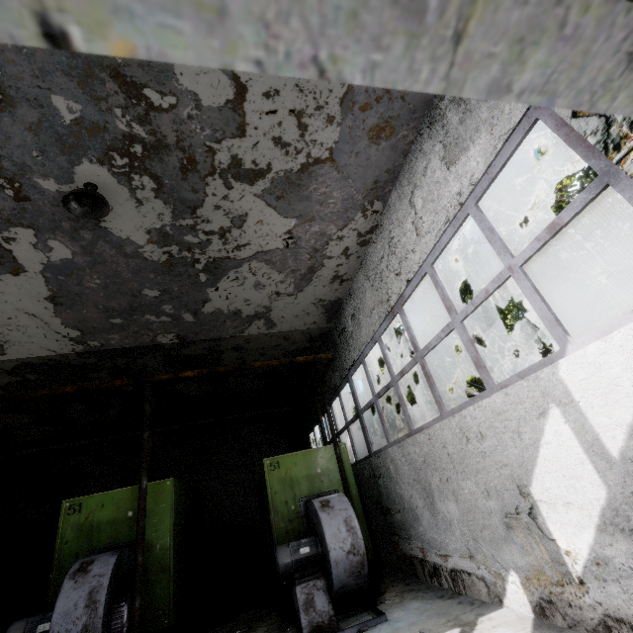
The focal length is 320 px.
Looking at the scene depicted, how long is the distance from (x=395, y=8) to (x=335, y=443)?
7.80 meters

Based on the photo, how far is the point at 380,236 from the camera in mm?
7152

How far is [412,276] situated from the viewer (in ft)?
19.9

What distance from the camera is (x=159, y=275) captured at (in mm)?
7082

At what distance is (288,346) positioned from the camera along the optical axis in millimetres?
11570

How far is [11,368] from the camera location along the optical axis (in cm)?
888

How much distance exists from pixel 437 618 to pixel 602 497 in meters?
3.33

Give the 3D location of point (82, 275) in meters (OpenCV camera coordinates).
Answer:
(-4.87, -0.86, 6.59)

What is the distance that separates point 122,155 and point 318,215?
3.52 metres

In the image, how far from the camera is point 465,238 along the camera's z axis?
12.7 m

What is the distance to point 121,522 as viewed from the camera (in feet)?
20.5

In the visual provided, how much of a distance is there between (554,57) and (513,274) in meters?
4.29

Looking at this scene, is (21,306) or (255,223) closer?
(255,223)

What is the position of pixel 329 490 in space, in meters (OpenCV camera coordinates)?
(0.31, 3.97, 7.23)

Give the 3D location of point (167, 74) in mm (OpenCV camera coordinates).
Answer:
(-1914, -3110, 4070)

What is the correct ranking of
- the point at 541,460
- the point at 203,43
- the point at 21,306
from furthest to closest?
the point at 21,306, the point at 541,460, the point at 203,43

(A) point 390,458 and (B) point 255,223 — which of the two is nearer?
(B) point 255,223

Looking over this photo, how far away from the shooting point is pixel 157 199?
551cm

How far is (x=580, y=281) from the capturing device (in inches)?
392

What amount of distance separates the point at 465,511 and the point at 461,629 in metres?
1.46

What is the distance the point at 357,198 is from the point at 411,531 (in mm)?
7270

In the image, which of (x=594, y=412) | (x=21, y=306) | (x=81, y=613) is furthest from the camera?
(x=21, y=306)

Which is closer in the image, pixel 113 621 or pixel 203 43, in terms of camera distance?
pixel 203 43
